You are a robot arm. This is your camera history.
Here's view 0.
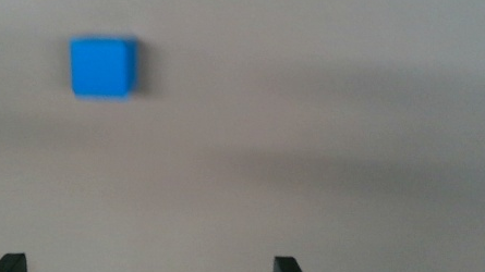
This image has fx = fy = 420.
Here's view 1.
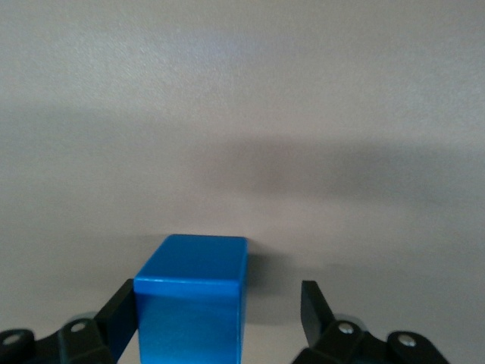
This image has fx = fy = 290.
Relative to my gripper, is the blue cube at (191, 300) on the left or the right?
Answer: To line up with the blue cube at (191, 300), the gripper must shift left.
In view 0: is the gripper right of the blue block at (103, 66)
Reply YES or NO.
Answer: YES.
